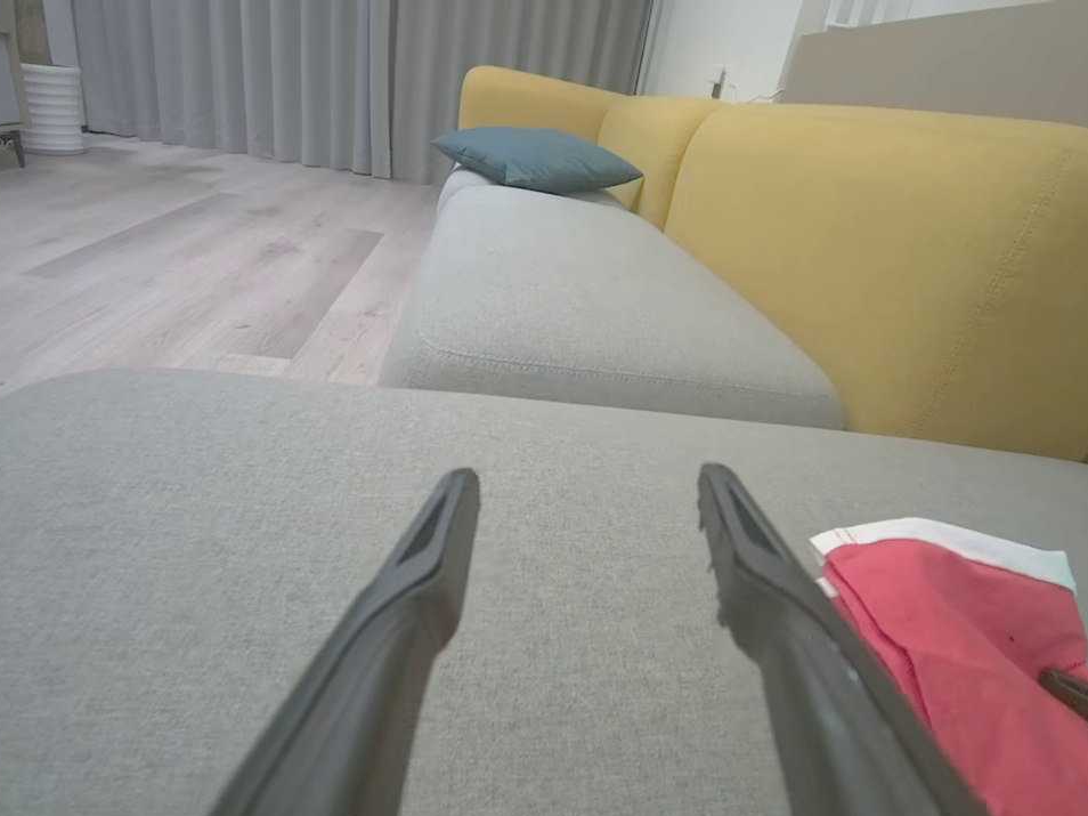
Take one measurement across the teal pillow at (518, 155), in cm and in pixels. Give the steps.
True size: about 64.7 cm
Edges: (433, 141), (641, 176)
Apparent size = sqrt((641 - 433)^2 + (176 - 141)^2) = 211 px
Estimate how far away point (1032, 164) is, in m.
0.56
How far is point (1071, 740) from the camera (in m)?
0.20
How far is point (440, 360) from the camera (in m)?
0.58
